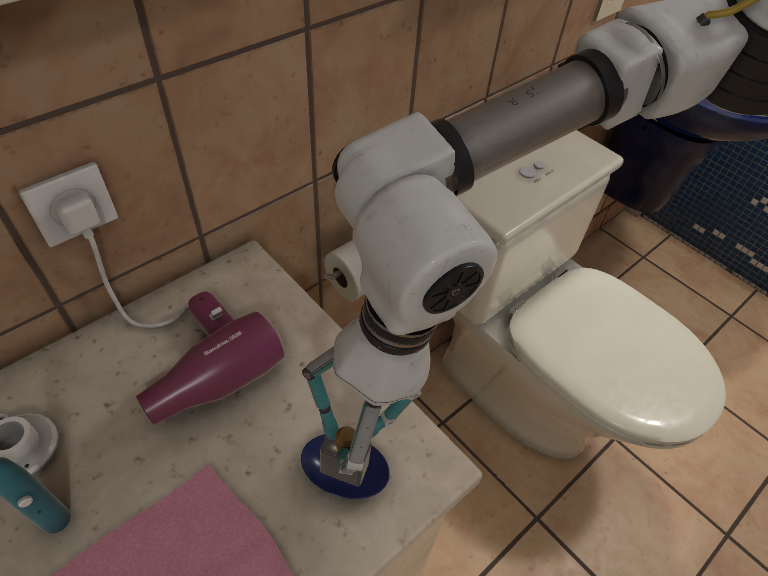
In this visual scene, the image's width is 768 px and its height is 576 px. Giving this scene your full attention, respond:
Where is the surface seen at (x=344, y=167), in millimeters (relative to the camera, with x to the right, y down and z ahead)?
(-28, -86, 412)

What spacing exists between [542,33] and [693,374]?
2.552 ft

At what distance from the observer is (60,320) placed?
759 mm

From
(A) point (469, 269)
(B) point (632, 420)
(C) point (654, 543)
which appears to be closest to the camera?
(A) point (469, 269)

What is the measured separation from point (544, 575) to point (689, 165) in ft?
3.668

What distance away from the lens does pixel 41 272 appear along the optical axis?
69.8cm

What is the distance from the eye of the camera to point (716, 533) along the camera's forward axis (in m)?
1.462

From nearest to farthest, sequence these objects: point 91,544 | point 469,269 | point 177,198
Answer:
1. point 469,269
2. point 91,544
3. point 177,198

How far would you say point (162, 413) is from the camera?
25.93 inches

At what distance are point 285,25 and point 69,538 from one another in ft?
2.088

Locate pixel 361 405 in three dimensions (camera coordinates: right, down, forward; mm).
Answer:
(-29, 149, 731)

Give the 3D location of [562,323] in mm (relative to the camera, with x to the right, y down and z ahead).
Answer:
(406, 81, 1308)

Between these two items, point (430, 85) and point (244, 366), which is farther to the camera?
point (430, 85)

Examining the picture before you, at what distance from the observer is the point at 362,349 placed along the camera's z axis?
0.454m

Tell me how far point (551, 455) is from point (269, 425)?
1089mm

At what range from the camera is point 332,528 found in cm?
63.2

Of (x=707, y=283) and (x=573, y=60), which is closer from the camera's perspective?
(x=573, y=60)

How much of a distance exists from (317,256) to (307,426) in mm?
425

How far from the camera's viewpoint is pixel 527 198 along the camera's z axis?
3.799 feet

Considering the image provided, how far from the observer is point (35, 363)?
0.744 meters

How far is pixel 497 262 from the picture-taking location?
1161mm

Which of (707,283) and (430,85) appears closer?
(430,85)

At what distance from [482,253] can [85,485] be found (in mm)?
545
